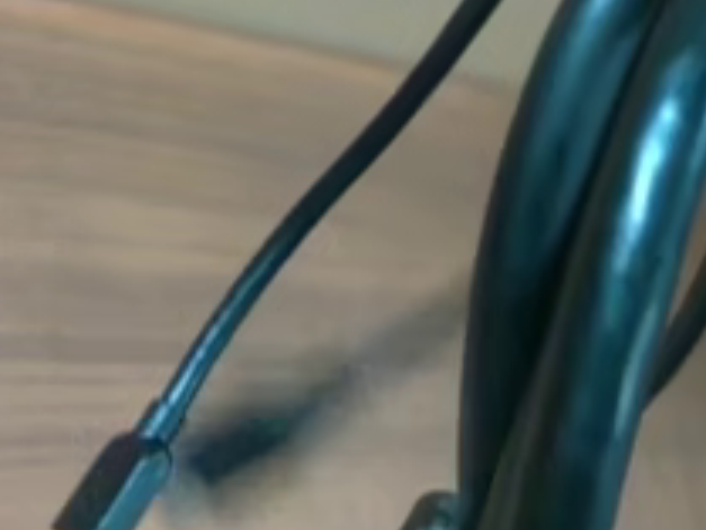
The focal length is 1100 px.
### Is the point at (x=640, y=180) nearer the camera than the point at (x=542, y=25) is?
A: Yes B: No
A: Yes

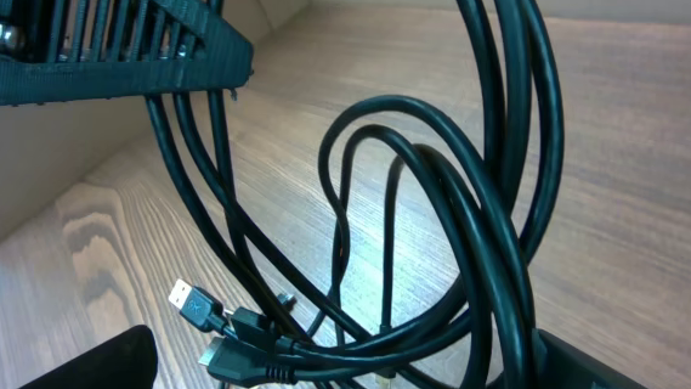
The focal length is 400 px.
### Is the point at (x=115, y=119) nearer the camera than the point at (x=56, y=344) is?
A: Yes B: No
B: No

